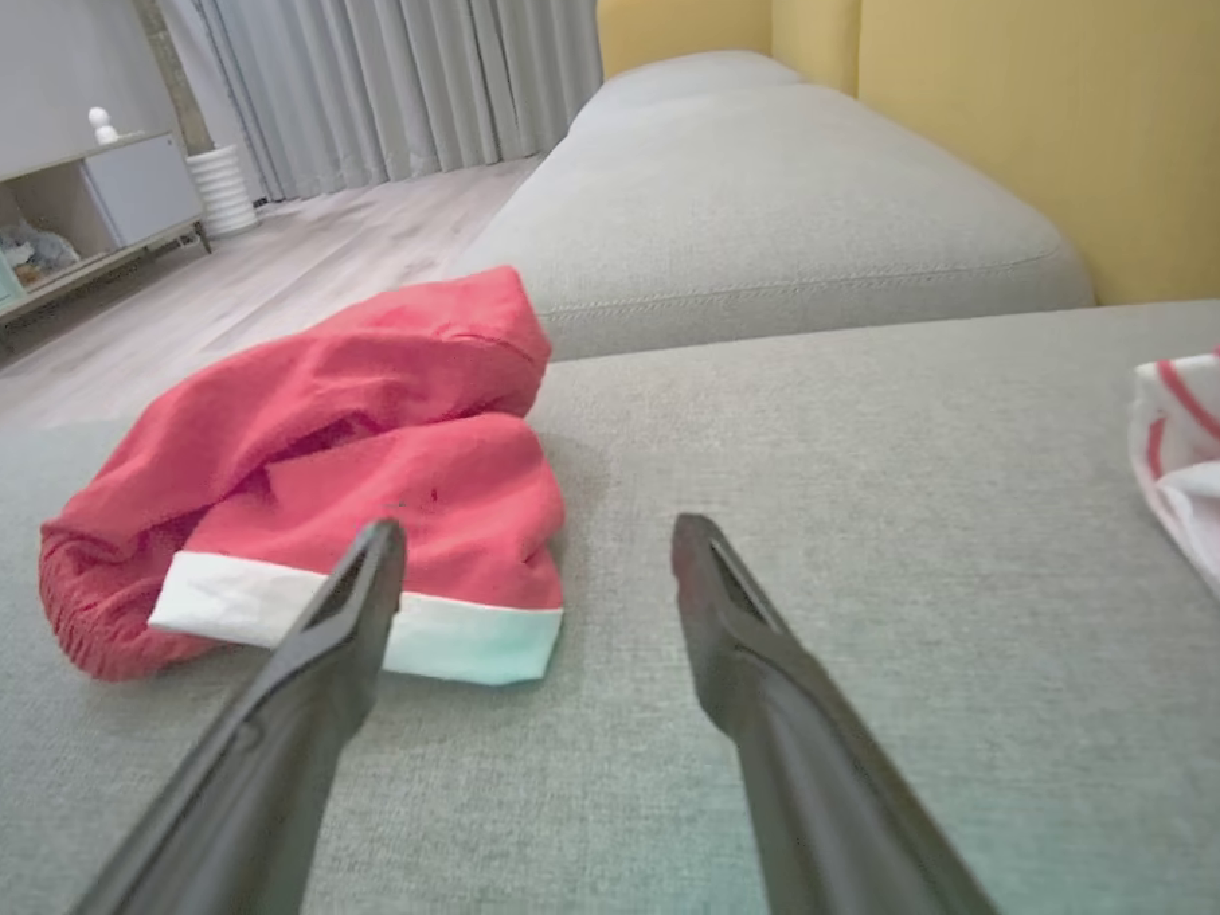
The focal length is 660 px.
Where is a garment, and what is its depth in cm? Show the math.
Position in the image: (351, 426)
Opposite edges: (97, 474), (551, 474)
Size in the image = 551 − 97 = 454 px
Physical size ≈ 13.6 cm
Depth = focal length × physical size ÷ size in the image = 660 × 13.6 ÷ 454 = 19.8 cm
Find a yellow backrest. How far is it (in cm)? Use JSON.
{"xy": [1152, 79], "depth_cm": 43.6}
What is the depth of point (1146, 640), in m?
0.156
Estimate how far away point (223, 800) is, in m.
0.064
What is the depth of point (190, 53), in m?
3.121
